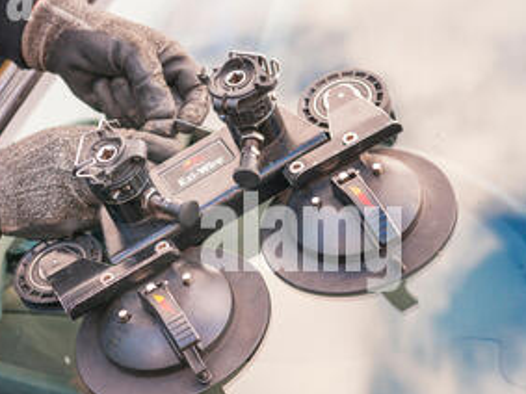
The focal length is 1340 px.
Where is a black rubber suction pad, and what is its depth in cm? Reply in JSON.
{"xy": [149, 355], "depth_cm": 83.3}
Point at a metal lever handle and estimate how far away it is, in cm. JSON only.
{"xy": [177, 328], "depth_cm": 81.7}
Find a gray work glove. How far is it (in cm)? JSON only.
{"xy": [39, 184], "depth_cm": 96.4}
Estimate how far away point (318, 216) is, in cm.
85.5
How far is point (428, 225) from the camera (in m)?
0.85
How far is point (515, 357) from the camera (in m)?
0.78
